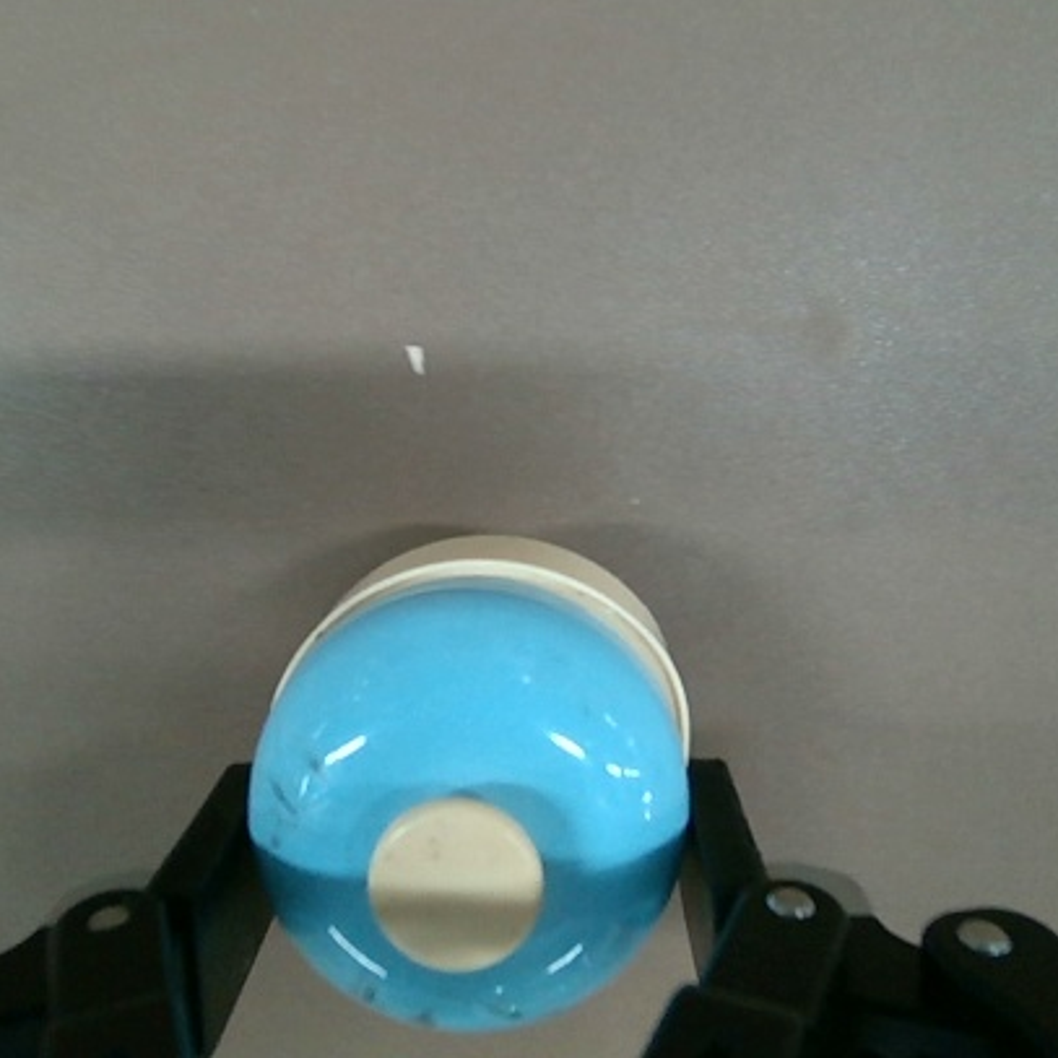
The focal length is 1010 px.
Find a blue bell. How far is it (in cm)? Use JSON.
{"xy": [477, 812], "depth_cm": 11.0}
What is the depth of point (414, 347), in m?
0.176
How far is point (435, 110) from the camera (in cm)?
17.4
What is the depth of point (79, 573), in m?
0.178
